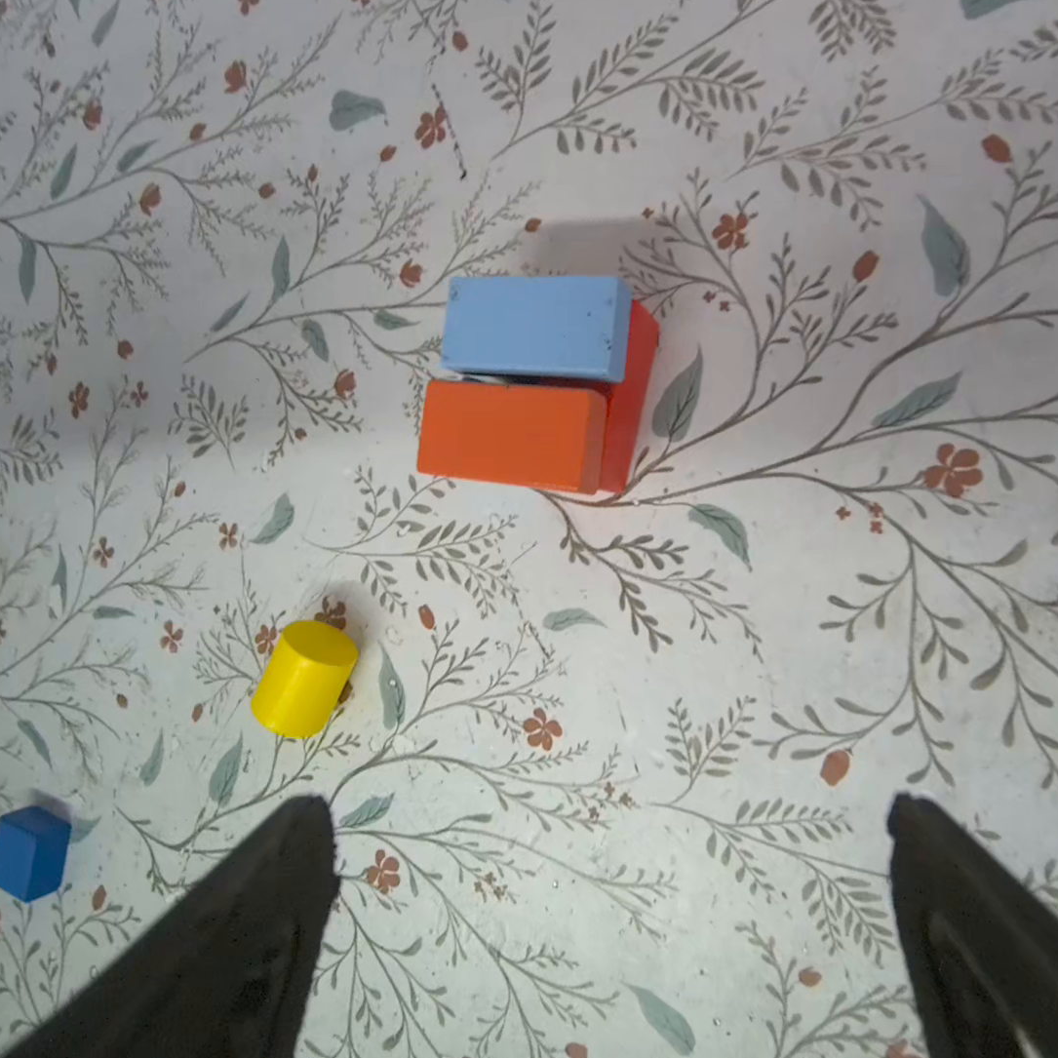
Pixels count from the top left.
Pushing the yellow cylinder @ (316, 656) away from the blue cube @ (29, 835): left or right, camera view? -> right
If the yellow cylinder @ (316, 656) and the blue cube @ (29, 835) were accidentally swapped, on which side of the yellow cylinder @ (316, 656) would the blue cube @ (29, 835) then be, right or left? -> right
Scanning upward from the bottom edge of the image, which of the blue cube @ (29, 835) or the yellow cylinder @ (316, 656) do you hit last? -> the yellow cylinder
